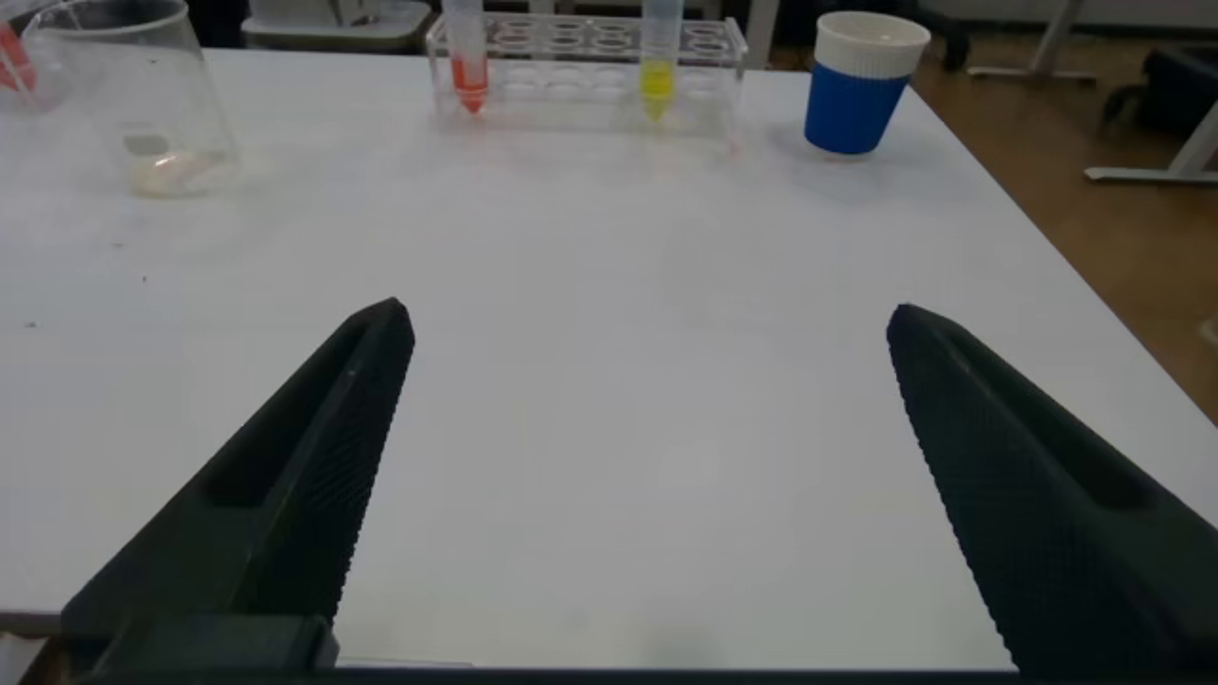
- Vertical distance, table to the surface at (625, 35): 5.9 cm
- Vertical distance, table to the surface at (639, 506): 0.0 cm
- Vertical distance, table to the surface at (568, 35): 5.8 cm
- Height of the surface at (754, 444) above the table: 0.0 cm
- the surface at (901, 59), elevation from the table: 8.3 cm
